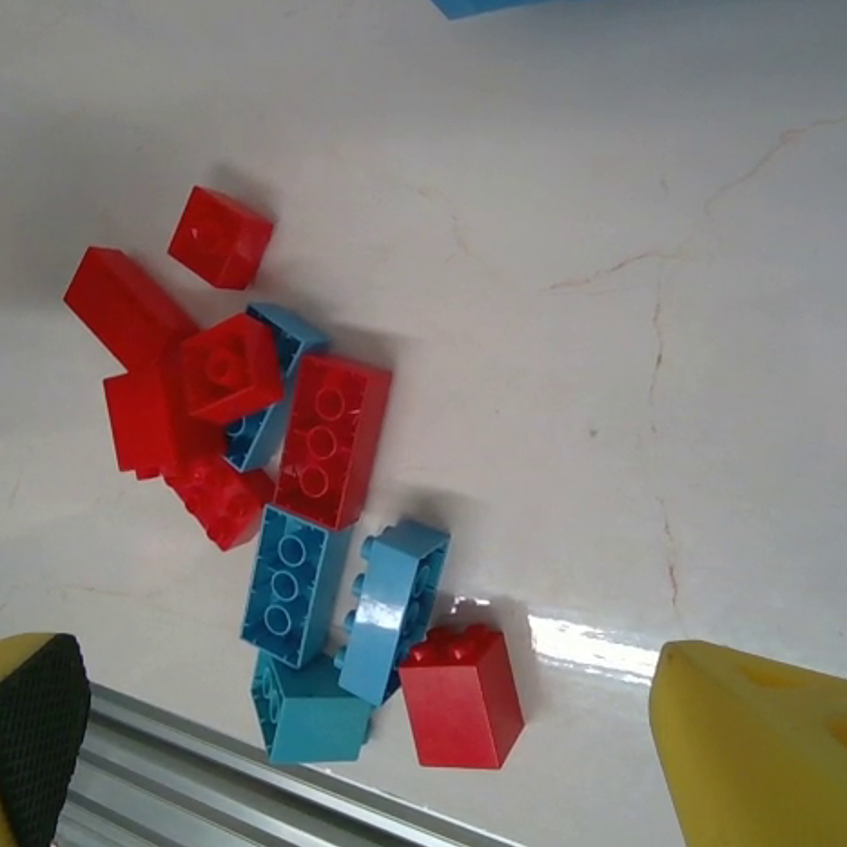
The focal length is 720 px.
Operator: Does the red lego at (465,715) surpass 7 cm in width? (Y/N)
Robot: N
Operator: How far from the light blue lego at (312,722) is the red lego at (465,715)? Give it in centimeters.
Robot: Roughly 6.8 cm
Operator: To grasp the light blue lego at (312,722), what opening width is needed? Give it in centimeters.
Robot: Roughly 3.9 cm
